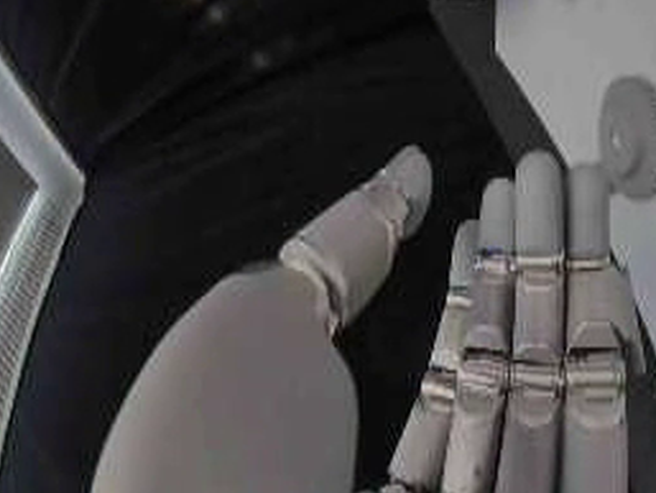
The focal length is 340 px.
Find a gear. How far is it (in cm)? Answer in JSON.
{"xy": [639, 134], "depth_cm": 15.4}
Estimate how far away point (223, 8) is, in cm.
109.2
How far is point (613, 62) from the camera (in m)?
0.172
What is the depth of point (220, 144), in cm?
120.4
